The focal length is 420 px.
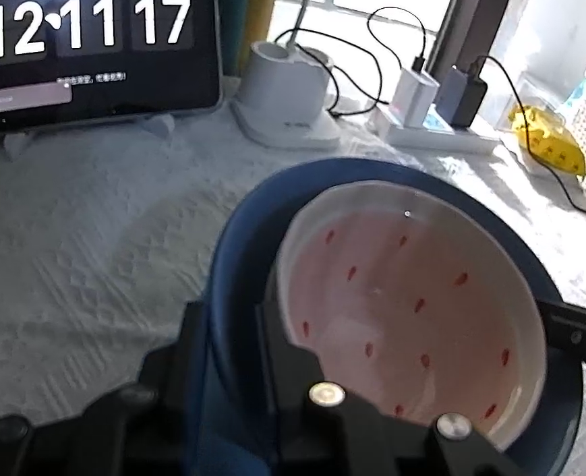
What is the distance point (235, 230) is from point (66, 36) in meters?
0.271

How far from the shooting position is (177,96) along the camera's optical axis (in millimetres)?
355

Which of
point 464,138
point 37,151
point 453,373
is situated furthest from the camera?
point 464,138

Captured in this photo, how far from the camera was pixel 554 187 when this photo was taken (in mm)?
510

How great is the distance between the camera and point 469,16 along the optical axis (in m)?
0.542

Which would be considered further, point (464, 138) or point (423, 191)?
point (464, 138)

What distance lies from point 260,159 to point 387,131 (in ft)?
0.554

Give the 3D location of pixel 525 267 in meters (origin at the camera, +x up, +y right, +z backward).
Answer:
(-0.016, 0.120, -0.188)

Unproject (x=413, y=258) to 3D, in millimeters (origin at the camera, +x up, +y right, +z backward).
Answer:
(-10, 60, -199)

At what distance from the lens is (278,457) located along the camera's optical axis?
0.232ft

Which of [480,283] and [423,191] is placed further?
[423,191]

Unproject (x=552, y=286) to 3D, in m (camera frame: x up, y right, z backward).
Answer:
(-0.026, 0.131, -0.177)

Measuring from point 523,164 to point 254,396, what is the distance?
1.787ft

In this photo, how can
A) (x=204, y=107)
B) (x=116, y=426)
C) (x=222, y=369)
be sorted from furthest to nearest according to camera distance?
(x=204, y=107) > (x=222, y=369) > (x=116, y=426)

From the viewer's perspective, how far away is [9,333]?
18.7 cm

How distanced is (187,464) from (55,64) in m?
0.335

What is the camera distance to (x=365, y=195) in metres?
0.184

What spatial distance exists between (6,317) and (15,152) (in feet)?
0.505

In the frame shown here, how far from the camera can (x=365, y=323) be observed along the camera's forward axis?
0.194m

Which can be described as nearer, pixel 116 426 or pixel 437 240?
pixel 116 426

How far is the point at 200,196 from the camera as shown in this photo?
0.310m

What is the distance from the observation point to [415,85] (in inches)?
16.35

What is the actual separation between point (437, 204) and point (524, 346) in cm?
7.8
